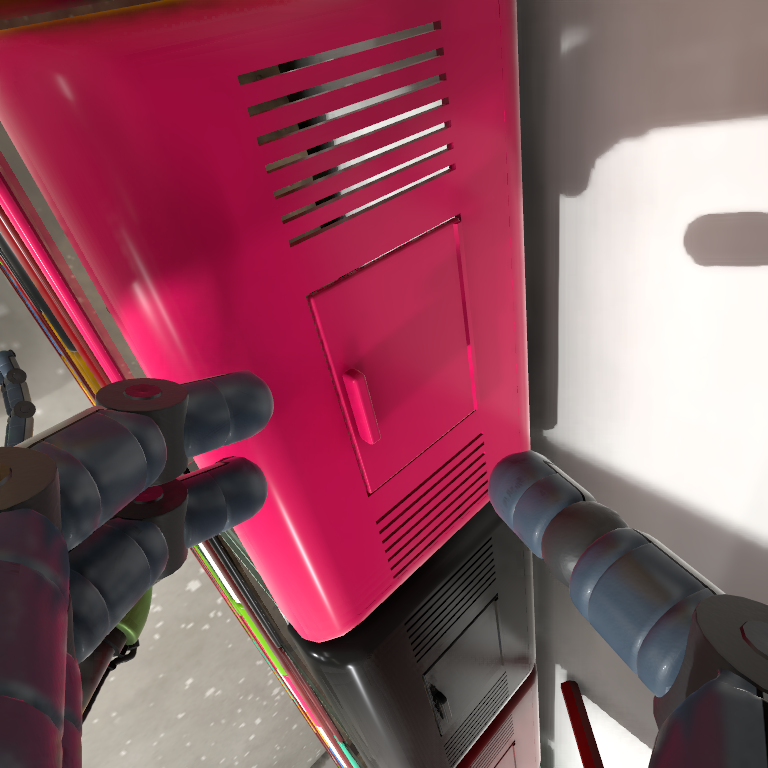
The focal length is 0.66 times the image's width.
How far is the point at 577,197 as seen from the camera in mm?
203

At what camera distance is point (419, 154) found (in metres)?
0.15

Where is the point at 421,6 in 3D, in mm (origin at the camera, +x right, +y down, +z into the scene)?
(10, -98, 134)

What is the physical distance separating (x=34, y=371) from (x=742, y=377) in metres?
1.41

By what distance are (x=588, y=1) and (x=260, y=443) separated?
17.4 cm

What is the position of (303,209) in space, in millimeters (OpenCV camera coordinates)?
(-48, -103, 304)

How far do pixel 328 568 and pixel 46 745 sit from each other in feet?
0.49

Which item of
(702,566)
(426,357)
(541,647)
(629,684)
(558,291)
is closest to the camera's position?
(426,357)

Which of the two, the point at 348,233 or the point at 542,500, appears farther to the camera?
the point at 348,233

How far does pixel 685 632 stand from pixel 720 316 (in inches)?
5.74

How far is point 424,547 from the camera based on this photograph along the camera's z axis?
0.759ft

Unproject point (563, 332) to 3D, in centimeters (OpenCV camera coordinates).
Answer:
(8.5, -2.4, 24.4)

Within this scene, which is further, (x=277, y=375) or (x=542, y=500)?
(x=277, y=375)

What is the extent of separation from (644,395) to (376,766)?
0.26 metres

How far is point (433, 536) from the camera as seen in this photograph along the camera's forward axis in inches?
9.09

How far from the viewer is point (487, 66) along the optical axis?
156mm

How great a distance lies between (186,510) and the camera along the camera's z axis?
108 mm

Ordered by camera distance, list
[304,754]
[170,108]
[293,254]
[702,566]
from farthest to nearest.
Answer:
1. [304,754]
2. [702,566]
3. [293,254]
4. [170,108]

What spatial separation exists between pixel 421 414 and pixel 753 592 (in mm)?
186

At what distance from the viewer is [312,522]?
0.574 feet

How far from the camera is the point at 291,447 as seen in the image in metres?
0.16

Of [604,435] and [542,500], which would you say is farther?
[604,435]

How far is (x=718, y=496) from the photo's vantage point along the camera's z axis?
22.6 cm
